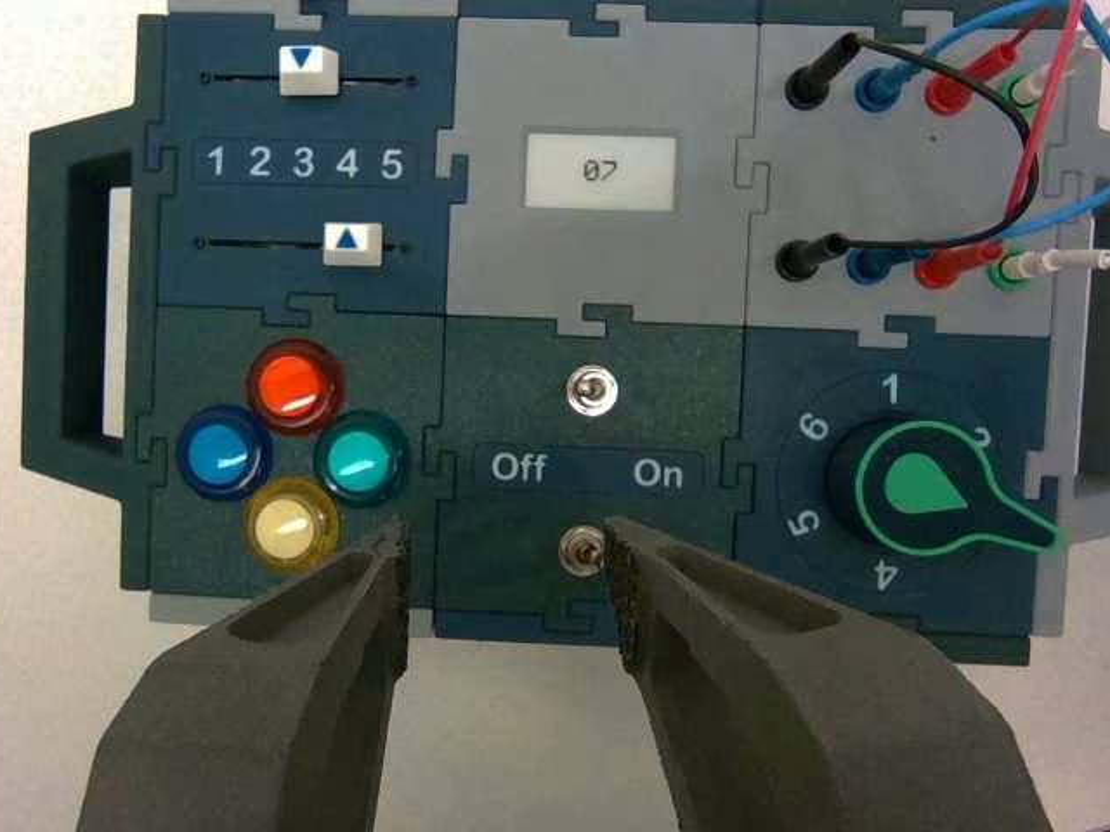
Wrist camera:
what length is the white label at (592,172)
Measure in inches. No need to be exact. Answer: 2
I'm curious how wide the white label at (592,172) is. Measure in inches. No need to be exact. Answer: 1
